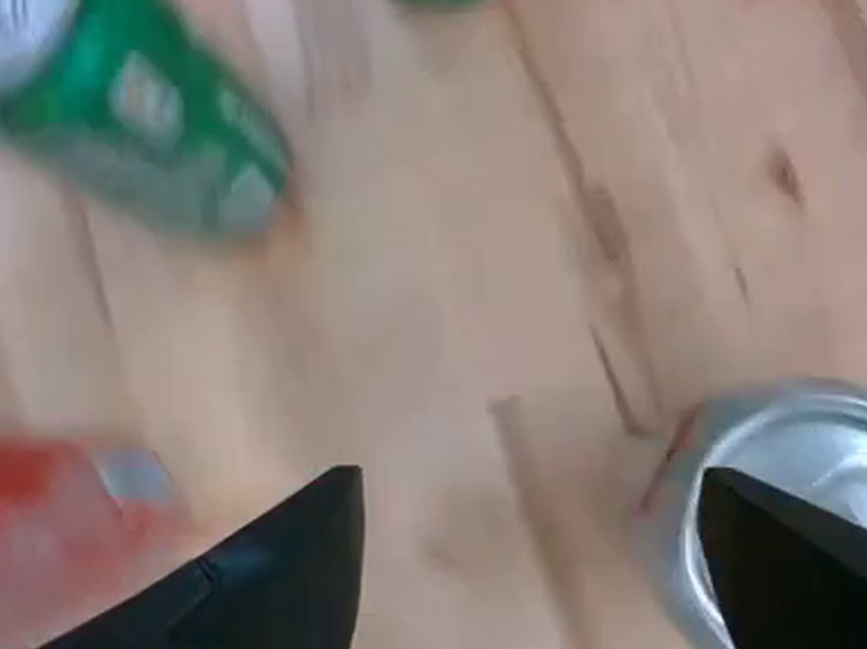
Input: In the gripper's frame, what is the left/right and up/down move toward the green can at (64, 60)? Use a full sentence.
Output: It's 4.3 in to the left and 2.6 in up in the gripper's frame.
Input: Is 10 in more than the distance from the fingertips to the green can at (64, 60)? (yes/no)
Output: Yes
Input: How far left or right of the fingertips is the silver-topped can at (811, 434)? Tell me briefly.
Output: 2.0 in to the right, approximately.
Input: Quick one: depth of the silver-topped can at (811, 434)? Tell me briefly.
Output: About 5.5 in from the camera.
